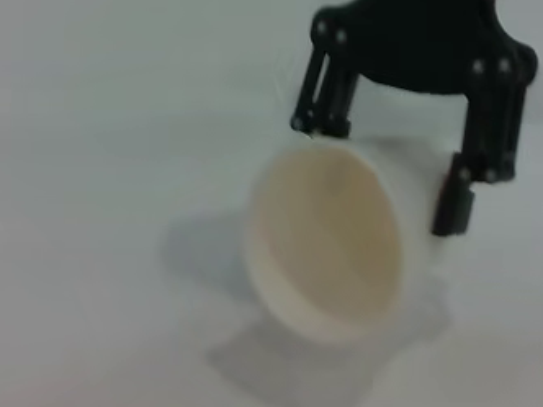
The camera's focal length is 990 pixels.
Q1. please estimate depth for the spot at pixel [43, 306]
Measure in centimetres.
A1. The spot at pixel [43, 306] sits about 46.3cm away.

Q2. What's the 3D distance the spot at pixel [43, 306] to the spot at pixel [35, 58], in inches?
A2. They're about 11.2in apart.

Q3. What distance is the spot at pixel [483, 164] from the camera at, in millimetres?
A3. It's roughly 400mm from the lens.

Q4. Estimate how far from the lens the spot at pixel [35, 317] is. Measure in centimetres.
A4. Roughly 45.6cm.

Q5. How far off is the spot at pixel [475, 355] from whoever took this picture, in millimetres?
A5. It's 421mm away.

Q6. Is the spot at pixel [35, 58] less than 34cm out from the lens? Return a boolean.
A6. False

